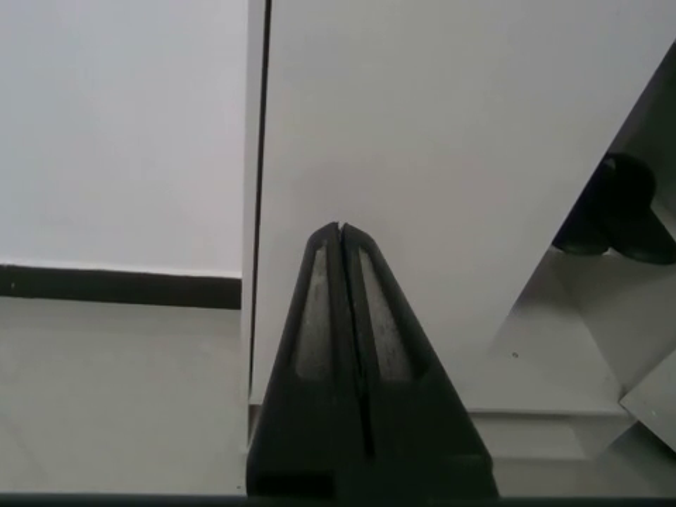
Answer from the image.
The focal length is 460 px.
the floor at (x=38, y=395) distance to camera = 0.587m
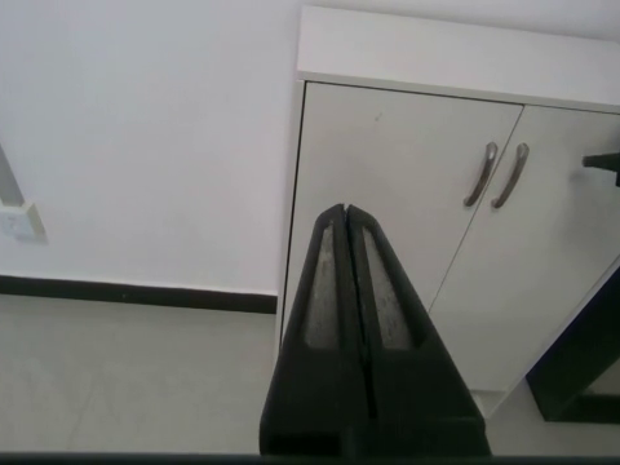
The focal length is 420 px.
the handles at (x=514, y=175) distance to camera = 0.495m
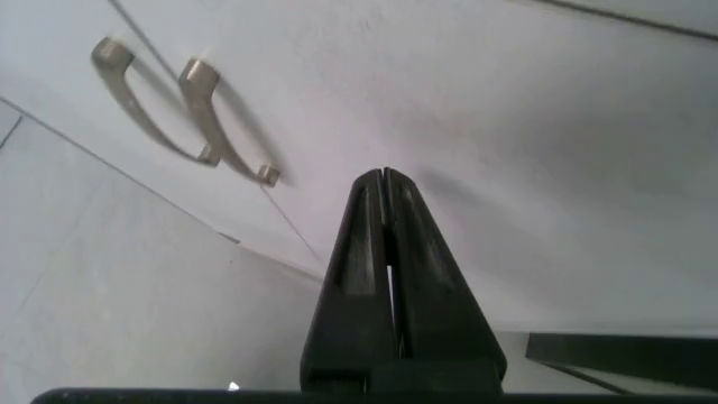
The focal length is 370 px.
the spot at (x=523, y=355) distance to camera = 0.844m
